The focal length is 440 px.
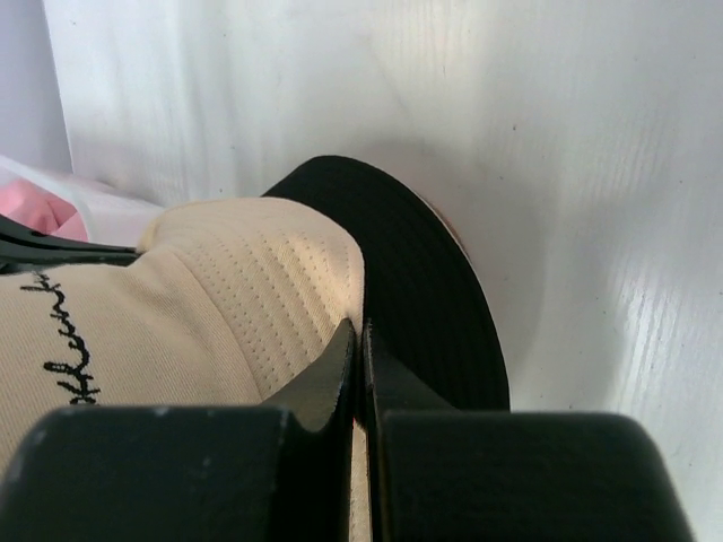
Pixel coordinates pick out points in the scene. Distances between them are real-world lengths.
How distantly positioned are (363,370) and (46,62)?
79.8 cm

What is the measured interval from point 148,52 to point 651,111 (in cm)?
44.4

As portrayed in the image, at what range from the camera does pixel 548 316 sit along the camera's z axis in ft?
0.75

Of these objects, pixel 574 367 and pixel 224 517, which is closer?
pixel 224 517

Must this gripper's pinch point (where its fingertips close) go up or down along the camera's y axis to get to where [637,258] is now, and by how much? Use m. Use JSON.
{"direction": "up", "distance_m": 0.023}

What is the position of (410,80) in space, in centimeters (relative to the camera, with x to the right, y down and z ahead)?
(3.0, -11.0, 25.3)

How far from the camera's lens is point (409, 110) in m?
0.26

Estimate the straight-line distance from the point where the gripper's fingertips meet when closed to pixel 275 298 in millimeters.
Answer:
34

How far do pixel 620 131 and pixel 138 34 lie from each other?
0.46 metres

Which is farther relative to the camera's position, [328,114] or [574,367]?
[328,114]

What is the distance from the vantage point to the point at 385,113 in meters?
0.27

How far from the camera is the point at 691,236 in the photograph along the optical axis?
182 millimetres

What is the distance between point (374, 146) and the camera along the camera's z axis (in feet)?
0.92

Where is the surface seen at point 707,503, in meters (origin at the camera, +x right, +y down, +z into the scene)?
(0.164, 0.108, 0.202)

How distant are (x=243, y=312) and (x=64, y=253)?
17.6 cm

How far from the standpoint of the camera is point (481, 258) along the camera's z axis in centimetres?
24.7

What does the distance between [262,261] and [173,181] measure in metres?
0.34

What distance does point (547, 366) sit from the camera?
23.6 cm

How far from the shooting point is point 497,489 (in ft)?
0.10

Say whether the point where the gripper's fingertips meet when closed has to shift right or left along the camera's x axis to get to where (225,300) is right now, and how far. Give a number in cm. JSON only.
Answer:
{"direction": "left", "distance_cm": 4.8}

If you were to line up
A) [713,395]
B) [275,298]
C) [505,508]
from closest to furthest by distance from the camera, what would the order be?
[505,508]
[275,298]
[713,395]

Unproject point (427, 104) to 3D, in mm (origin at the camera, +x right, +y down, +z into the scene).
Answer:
(39, -95, 249)

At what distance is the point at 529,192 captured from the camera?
222 millimetres

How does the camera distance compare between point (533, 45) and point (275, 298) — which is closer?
point (275, 298)

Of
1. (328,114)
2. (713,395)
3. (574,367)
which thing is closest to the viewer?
(713,395)

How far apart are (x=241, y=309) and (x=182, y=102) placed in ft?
1.08

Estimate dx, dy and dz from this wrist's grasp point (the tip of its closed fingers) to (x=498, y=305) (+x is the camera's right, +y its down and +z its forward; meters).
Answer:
(0.080, 0.002, 0.098)
